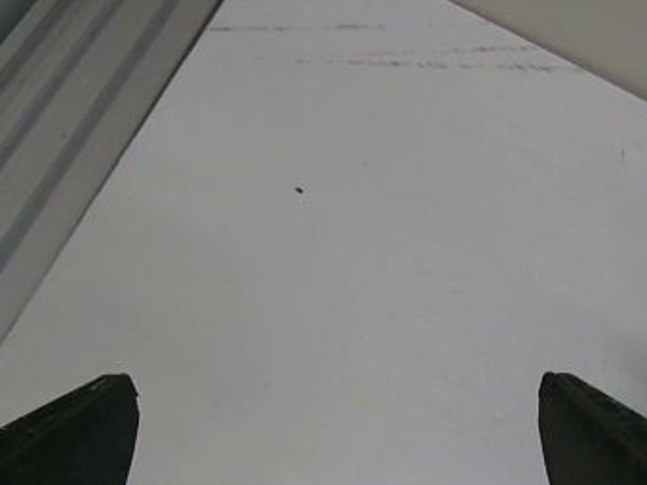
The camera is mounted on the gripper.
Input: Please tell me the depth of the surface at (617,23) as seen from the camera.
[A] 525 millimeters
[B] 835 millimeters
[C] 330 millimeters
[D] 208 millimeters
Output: A
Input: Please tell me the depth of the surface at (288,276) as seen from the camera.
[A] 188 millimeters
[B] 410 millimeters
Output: B
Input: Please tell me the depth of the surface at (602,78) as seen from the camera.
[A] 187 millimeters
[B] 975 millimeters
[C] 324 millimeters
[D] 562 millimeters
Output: D
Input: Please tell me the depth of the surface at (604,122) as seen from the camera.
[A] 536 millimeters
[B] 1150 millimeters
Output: A
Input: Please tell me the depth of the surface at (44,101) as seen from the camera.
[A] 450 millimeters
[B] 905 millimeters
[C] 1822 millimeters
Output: A
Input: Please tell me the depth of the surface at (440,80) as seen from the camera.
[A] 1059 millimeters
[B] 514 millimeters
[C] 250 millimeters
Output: B
